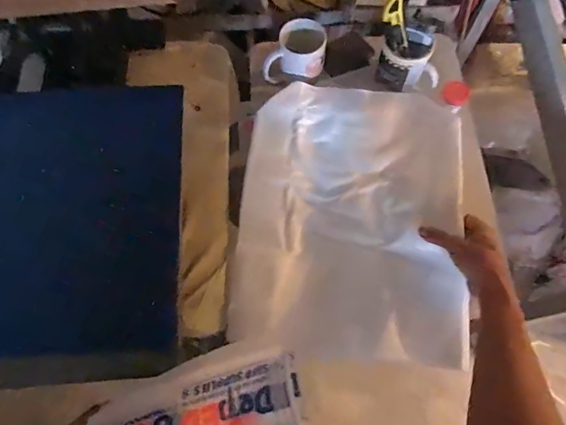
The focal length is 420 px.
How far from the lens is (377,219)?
25.06 inches

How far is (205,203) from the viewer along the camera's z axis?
0.690m

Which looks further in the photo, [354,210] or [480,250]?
[354,210]

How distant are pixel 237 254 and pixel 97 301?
0.274 metres

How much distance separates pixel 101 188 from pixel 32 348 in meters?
0.289

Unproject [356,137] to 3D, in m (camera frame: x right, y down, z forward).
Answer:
(0.122, -0.124, 0.700)

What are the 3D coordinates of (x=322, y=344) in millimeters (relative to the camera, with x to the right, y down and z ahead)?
(57, 188, 600)

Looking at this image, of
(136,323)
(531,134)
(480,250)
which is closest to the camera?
(480,250)

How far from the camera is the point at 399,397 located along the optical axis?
49.11 inches

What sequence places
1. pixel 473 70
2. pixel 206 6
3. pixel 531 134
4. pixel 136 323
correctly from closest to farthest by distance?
pixel 136 323
pixel 206 6
pixel 531 134
pixel 473 70

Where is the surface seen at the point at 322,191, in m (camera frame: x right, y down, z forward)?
(0.064, -0.033, 0.681)

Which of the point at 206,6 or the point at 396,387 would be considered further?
the point at 396,387

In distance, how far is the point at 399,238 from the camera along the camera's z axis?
1.991 ft

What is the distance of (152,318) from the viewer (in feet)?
2.475

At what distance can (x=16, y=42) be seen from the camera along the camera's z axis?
78.7 centimetres

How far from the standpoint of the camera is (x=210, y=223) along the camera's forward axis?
0.681m

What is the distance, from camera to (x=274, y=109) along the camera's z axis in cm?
72.4

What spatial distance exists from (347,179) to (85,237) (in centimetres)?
46.8

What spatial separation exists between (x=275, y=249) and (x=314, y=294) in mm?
94

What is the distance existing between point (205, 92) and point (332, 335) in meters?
0.474

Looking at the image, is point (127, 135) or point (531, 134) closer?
point (127, 135)

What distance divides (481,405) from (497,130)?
3.407 feet

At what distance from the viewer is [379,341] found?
590 millimetres
